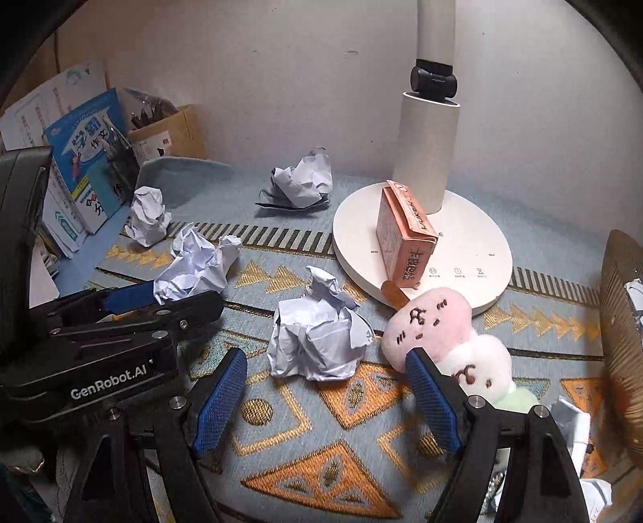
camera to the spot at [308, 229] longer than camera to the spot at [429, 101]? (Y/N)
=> Y
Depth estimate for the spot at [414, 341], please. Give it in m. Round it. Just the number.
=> 0.12
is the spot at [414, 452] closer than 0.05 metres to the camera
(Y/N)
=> N
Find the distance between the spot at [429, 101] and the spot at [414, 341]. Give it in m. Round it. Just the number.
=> 0.16
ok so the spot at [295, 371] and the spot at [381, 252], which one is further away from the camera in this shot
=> spot at [381, 252]
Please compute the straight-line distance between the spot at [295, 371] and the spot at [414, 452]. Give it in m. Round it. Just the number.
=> 0.08
